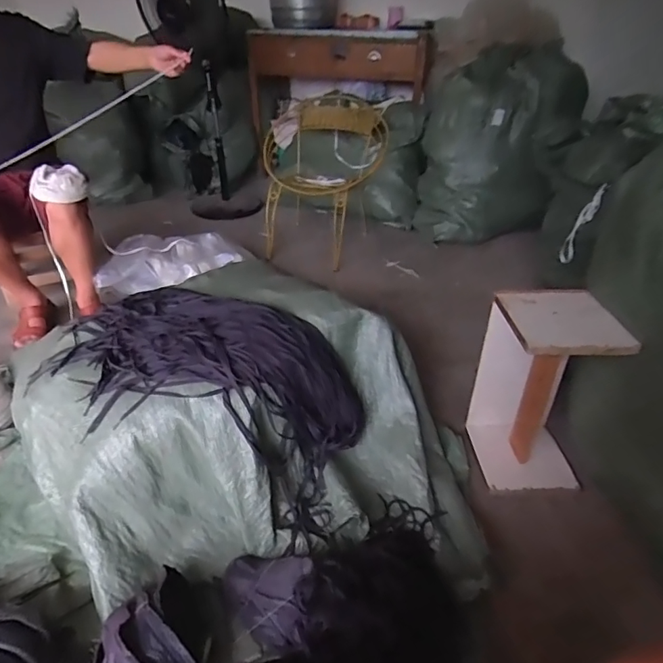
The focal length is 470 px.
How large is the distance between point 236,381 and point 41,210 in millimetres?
955

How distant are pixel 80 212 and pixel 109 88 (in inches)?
39.71

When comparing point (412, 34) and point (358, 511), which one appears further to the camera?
point (412, 34)

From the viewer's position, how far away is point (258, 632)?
2.685 feet

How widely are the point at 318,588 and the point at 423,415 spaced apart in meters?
0.505

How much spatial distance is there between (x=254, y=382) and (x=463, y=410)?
0.688 meters

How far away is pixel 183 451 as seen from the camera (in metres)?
0.887

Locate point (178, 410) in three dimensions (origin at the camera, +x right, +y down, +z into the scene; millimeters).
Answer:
(-281, 146, 860)

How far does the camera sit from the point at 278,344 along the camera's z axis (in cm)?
94.4

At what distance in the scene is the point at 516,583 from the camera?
1058 millimetres

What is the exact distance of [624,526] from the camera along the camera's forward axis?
101.4cm

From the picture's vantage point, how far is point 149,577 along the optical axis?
2.870 feet

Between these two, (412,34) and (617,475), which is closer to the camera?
(617,475)

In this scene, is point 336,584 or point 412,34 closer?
point 336,584

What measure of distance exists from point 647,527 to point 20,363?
1.445m

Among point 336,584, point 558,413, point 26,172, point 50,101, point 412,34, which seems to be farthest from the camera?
point 412,34

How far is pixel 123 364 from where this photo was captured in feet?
3.039

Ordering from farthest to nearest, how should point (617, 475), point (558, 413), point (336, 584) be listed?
point (558, 413)
point (617, 475)
point (336, 584)

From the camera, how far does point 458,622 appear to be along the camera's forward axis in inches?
31.79

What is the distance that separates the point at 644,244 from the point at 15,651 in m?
1.185

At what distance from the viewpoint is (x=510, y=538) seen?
1092 mm

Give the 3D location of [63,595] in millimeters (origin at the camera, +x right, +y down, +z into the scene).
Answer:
(-491, 482, 853)

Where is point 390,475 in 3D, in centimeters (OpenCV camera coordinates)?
(13.2, 32.1, 105.3)
